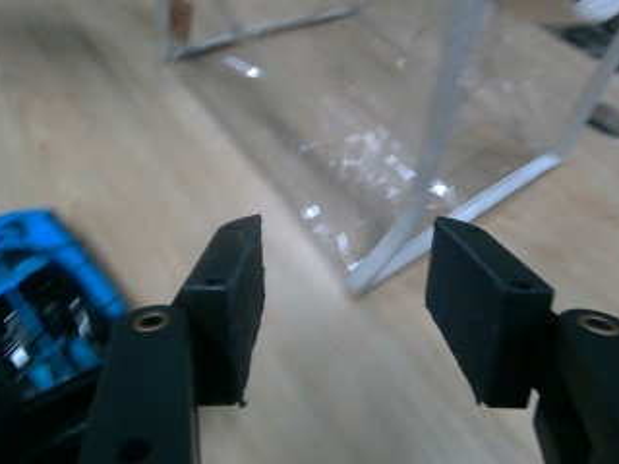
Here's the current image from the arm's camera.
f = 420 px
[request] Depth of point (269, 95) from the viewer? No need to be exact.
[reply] Approx. 32 centimetres
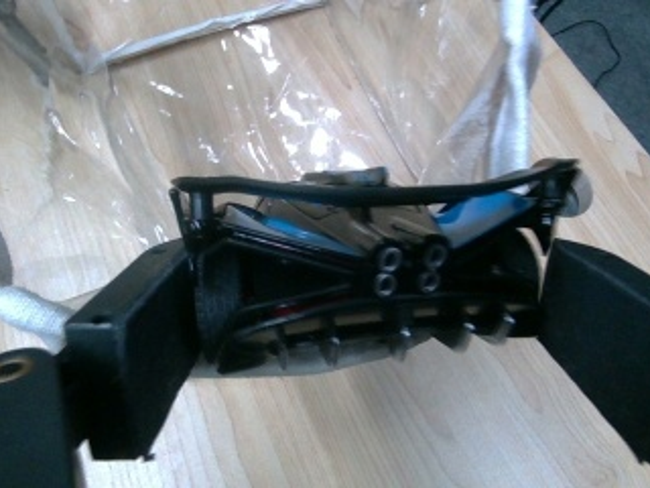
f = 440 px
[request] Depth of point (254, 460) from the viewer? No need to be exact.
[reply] Approx. 24 centimetres
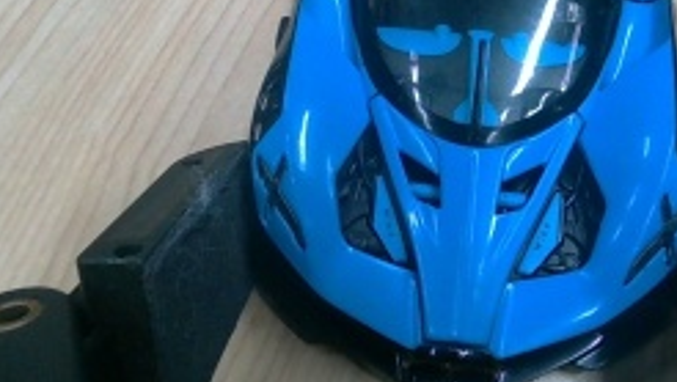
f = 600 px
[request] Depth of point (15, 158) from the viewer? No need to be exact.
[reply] Approx. 12 centimetres
